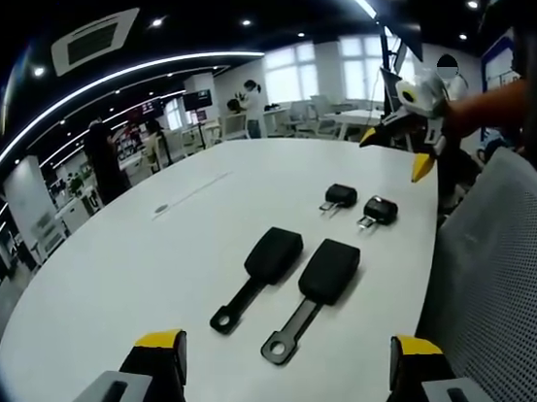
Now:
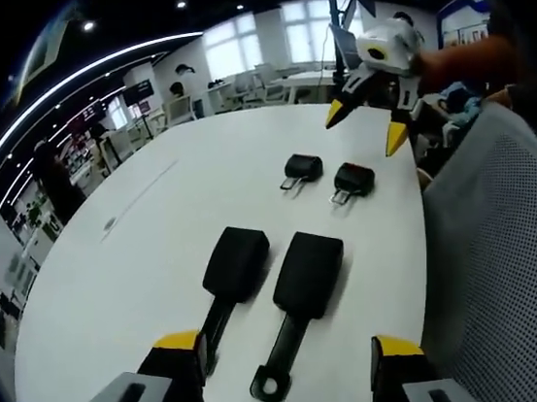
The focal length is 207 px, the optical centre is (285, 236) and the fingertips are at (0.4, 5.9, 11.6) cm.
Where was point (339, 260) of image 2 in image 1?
[355, 264]
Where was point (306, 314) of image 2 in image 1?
[321, 300]
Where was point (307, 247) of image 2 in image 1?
[332, 250]
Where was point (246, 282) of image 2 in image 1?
[279, 269]
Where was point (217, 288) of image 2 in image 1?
[254, 270]
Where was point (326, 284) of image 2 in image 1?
[342, 276]
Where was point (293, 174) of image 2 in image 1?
[332, 199]
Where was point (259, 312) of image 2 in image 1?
[284, 294]
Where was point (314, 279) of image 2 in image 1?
[333, 271]
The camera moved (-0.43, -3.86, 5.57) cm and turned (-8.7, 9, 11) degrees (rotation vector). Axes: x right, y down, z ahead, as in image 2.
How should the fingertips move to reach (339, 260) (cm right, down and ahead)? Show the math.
Match in image 1: (355, 264)
Lens distortion: small
Without the rotation = (355, 264) rotated by (8.7, -9, -11) degrees = (321, 222)
Parallax in y = 222 - 260 = -38 px
Pixels from centre = 222 - 236 = -14 px
Depth = (focal length × move down - pixels from centre × move ahead) / parallax = (207 × (-3.86) - (-14) × 5.57) / (-38) = (-799.02 - (-77.98)) / (-38) = -721.04 / (-38) = 19.0 cm
Right of the camera ≈ 5.1 cm
Down from the camera ≈ 2.3 cm
Offset = (right, down, depth) - fingertips = (5.1, 2.3, 19.0) - (0.4, 5.9, 11.6) = (4.7, -3.6, 7.4) cm
Between the fingers? no
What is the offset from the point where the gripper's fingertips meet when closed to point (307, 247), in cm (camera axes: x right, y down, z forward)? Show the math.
Match in image 1: (332, 250)
Lens distortion: small
Without the rotation = (332, 250) rotated by (8.7, -9, -11) degrees = (298, 213)
Parallax in y = 213 - 247 = -34 px
Pixels from centre = 213 - 236 = -23 px
Depth = (focal length × move down - pixels from centre × move ahead) / parallax = (207 × (-3.86) - (-23) × 5.57) / (-34) = (-799.02 - (-128.11)) / (-34) = -670.91 / (-34) = 19.7 cm
Right of the camera = (x - centre x) × depth / focal length = (307 - 285) × 19.7 / 207 = 2.1 cm
Down from the camera = (y - centre y) × depth / focal length = (247 - 236) × 19.7 / 207 = 1.0 cm
Offset = (right, down, depth) - fingertips = (2.1, 1.0, 19.7) - (0.4, 5.9, 11.6) = (1.7, -4.9, 8.1) cm
Between the fingers? no
